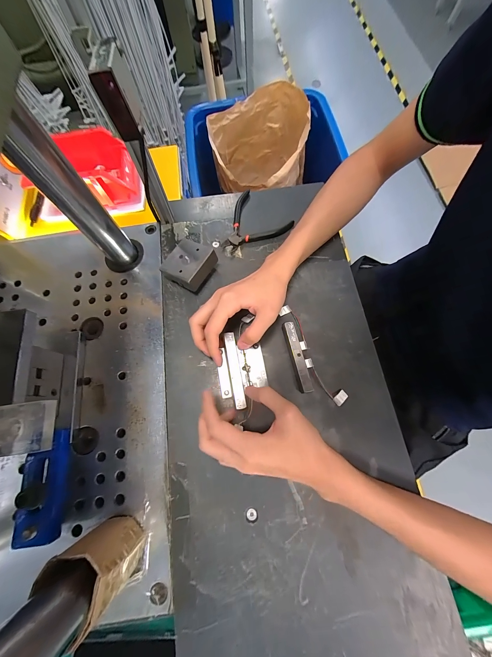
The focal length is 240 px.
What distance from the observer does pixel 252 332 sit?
290mm

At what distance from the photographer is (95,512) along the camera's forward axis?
28.5cm

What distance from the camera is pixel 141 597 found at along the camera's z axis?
0.259m

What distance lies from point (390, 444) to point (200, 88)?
263.6 cm

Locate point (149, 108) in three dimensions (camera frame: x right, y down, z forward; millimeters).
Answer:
(-423, -960, 1042)

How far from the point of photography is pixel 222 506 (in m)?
0.285

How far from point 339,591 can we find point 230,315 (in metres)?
0.330

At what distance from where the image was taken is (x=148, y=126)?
1.079 metres

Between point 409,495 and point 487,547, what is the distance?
0.213 feet

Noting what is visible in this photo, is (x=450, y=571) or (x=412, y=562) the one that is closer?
(x=450, y=571)

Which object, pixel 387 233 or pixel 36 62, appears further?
pixel 36 62

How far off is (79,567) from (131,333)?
249 millimetres

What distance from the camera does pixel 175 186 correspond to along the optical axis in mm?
672

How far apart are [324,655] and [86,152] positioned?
0.847 metres

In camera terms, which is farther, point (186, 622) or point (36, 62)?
point (36, 62)

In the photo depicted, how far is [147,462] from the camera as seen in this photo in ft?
0.983

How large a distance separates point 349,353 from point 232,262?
22.8cm

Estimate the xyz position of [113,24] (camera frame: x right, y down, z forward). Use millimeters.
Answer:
(-404, -927, 728)

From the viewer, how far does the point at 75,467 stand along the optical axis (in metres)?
0.300

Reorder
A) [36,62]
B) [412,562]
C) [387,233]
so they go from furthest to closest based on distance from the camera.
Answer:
1. [36,62]
2. [387,233]
3. [412,562]

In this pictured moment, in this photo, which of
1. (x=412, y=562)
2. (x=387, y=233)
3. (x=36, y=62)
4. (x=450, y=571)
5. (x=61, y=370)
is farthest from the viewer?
(x=36, y=62)

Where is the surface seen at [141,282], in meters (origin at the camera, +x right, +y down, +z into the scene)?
(-0.168, -0.075, 0.384)

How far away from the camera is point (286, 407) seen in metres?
0.260
